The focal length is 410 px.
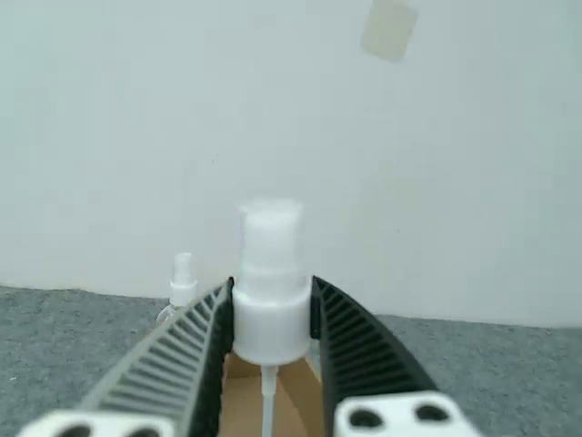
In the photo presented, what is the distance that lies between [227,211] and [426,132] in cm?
25.9

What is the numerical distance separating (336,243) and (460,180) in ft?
0.599

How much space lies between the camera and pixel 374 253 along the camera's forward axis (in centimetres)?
53.7

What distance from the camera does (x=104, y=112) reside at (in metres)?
0.421

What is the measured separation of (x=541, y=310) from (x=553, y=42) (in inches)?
15.62

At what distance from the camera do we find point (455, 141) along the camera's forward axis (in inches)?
20.35

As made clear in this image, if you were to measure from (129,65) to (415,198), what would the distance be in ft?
1.189

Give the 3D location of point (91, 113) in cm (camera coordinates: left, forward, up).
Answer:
(20.1, 41.9, 10.9)

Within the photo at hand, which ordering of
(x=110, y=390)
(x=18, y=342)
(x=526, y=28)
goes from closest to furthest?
(x=110, y=390)
(x=18, y=342)
(x=526, y=28)

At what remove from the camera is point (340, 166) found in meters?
0.490

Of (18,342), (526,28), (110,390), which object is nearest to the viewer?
(110,390)

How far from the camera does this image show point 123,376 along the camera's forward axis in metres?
0.084

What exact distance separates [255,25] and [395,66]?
0.161 metres

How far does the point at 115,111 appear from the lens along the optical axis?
16.61 inches

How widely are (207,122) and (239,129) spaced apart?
1.38 inches

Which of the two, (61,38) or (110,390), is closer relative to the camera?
(110,390)

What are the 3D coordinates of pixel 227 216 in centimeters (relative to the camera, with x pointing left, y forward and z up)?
(7.2, 48.4, 0.5)

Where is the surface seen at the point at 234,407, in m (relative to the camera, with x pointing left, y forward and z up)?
(0.045, 0.339, -0.153)

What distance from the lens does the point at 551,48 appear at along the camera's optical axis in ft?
1.607

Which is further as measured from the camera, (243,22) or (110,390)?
(243,22)

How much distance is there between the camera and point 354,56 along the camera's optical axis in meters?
0.447

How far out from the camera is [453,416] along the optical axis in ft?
0.229
